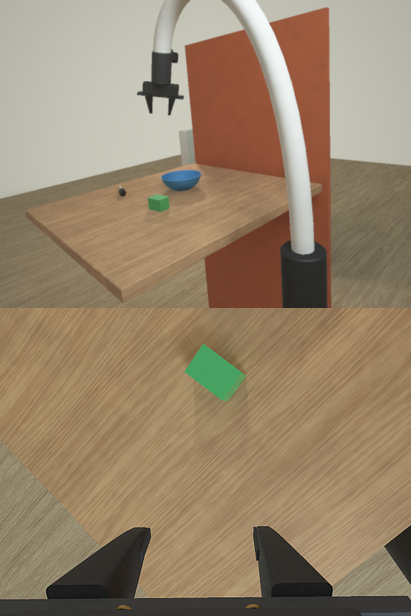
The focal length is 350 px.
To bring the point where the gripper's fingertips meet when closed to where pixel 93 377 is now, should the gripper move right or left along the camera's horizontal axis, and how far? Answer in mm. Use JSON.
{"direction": "left", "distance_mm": 146}

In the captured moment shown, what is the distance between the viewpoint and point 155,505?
1.563 ft

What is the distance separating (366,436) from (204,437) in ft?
0.644

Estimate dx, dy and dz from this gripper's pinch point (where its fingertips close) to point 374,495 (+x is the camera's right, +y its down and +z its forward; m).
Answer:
(0.206, 0.012, 0.263)

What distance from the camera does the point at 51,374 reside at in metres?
0.484

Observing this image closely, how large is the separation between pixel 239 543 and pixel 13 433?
35.2 centimetres

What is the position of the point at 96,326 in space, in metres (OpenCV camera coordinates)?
(-0.140, -0.175, 0.459)

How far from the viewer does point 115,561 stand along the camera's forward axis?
4.31 inches

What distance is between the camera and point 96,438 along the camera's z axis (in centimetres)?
48.3

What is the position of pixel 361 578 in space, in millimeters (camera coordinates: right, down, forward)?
(609, 452, 1317)

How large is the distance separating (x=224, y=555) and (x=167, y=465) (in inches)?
5.58

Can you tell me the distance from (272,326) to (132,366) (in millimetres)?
184

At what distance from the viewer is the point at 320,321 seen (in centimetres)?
39.4

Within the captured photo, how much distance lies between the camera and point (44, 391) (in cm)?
49.0

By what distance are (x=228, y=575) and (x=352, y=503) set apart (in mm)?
189

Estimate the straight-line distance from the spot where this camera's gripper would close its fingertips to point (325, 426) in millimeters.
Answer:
310

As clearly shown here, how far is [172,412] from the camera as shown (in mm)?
452

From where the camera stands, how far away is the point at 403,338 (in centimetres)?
37.6

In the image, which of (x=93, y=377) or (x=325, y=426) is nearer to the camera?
(x=325, y=426)

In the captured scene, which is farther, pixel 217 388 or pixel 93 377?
pixel 93 377

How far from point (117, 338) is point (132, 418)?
10.3 cm

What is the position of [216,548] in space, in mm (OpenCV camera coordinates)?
(15, 116, 465)

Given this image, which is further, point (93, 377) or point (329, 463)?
point (93, 377)

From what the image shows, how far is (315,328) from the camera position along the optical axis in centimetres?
39.6
